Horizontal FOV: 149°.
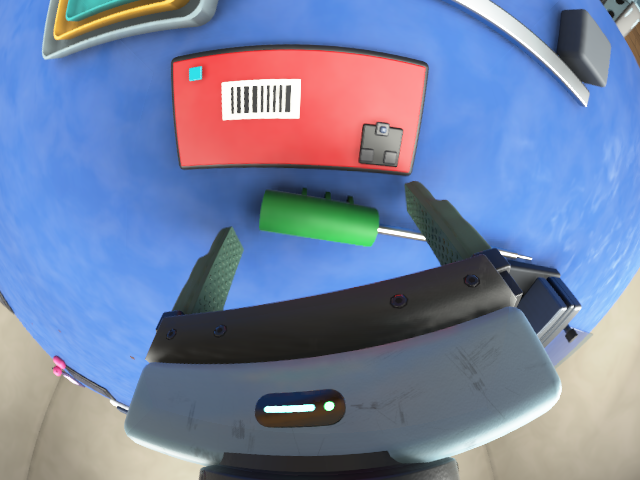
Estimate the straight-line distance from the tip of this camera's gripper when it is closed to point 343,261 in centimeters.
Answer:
5.3

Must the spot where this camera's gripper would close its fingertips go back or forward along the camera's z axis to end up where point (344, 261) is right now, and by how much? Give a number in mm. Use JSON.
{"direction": "forward", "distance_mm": 38}

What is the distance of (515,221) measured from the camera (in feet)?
0.567

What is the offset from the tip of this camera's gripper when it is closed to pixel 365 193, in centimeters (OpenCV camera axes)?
(3.1, -1.7, 0.7)

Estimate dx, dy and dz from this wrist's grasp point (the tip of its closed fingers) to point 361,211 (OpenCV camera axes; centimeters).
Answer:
(2.6, -0.3, -0.6)

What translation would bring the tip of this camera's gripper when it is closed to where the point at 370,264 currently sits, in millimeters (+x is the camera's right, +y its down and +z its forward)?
(41, 34, 41)

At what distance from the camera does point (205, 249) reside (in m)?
0.181

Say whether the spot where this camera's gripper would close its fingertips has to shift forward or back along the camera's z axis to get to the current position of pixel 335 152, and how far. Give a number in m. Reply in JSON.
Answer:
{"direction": "back", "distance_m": 0.019}

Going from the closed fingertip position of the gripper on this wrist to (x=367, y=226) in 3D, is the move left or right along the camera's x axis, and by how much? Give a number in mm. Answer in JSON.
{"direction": "right", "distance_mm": 29}

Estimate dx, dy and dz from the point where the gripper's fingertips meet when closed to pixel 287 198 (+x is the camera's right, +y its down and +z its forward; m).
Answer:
(-0.018, -0.010, -0.011)

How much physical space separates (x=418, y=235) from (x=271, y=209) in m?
0.098

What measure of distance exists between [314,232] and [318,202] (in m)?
0.018

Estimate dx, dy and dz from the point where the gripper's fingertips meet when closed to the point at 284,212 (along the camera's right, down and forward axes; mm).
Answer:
(-19, -2, -14)

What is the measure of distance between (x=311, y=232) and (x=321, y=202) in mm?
19

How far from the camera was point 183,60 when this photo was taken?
0.097 meters

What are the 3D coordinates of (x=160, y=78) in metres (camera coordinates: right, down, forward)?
(-0.099, -0.100, 0.107)

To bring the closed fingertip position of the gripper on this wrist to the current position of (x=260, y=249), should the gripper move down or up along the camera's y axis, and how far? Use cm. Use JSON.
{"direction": "down", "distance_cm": 2.1}

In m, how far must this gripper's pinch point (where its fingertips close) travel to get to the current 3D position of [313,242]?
0.032

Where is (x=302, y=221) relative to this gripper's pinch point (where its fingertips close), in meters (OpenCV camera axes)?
(-0.009, 0.003, -0.012)

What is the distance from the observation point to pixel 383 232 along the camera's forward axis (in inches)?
6.17
